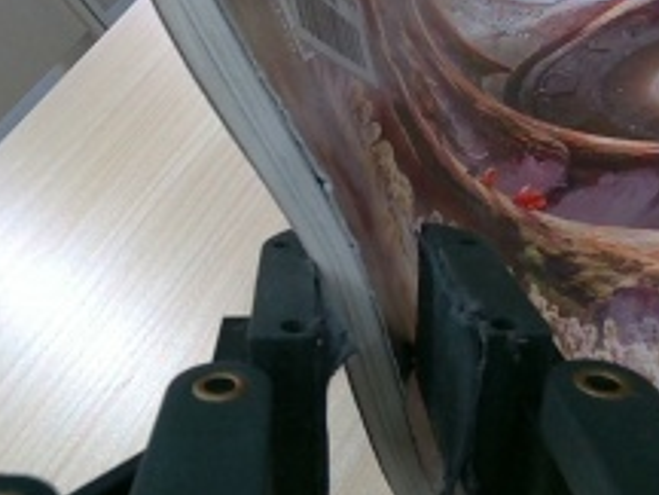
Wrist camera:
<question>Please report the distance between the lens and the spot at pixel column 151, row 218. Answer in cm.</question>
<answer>30.9cm.</answer>
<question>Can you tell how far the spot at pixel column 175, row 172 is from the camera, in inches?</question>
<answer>12.7in.</answer>
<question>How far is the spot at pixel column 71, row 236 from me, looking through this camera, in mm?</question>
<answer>336mm.</answer>
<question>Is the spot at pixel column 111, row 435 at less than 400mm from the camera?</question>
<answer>Yes.</answer>
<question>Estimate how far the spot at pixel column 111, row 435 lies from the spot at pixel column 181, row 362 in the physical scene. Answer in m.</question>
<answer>0.035m.</answer>
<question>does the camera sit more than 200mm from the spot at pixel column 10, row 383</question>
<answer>Yes.</answer>
